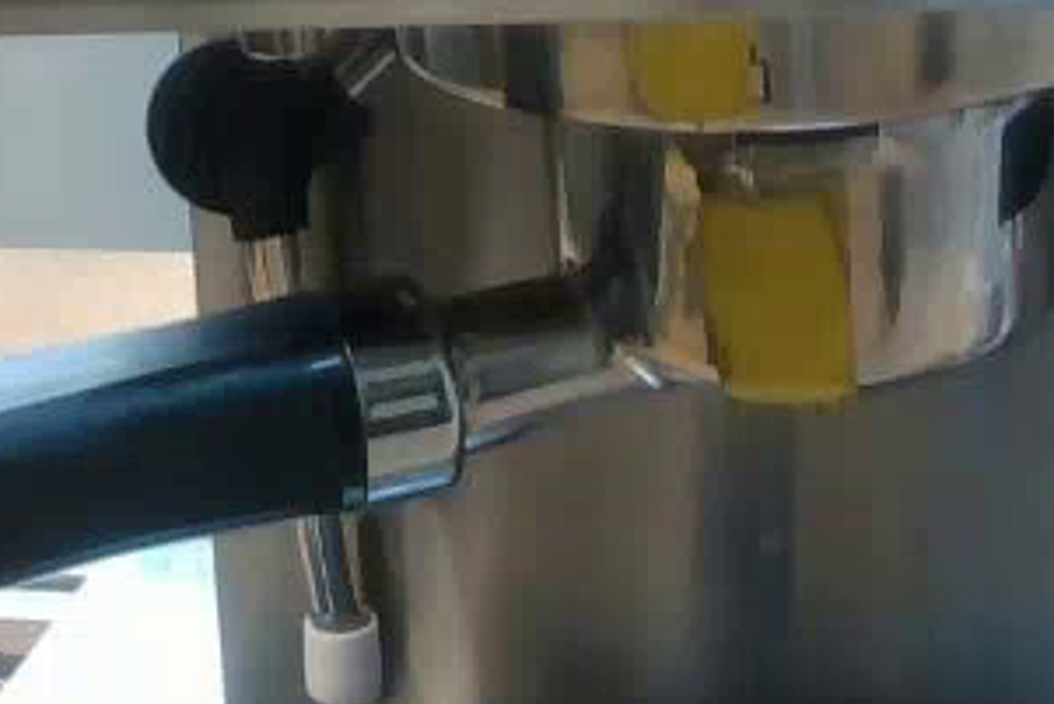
If the metal holder located at 838,278 gets towed away from the middle of the image, which side goes first, left or right?
right
To lose sight of the black knob located at 243,134 as quickly as possible by panning, which way should the camera go, left or right?
right
